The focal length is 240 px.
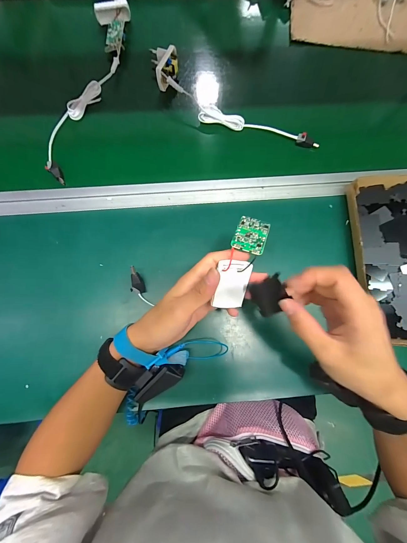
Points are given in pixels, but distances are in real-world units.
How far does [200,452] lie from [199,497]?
0.066 m

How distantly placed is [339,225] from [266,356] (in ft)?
0.784

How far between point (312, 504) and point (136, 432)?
968 millimetres

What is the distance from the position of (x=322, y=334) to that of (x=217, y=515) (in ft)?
0.831

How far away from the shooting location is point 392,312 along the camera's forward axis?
14.02 inches

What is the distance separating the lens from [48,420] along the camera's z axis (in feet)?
0.923

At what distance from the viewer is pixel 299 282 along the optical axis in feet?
0.669

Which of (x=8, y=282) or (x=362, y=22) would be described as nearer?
(x=8, y=282)

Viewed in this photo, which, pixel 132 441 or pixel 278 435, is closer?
pixel 278 435

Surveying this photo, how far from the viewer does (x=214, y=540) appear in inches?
9.52

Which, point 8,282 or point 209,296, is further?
point 8,282

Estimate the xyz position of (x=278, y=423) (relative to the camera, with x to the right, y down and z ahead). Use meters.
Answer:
(0.125, 0.254, 0.407)

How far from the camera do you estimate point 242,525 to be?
256 mm

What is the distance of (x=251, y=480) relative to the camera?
0.338m

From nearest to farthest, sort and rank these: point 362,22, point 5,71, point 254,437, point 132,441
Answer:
point 254,437 → point 362,22 → point 5,71 → point 132,441

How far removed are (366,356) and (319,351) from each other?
33 mm

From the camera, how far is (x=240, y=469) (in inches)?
13.70

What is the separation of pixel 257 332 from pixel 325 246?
176 mm

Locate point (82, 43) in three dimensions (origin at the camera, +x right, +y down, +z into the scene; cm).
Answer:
(-36.1, -68.0, 72.2)

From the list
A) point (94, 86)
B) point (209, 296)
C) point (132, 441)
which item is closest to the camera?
point (209, 296)

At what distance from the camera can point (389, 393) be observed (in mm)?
203

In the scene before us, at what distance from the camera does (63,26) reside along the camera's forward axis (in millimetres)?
702

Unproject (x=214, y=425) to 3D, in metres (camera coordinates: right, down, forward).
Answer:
(0.019, 0.274, 0.431)
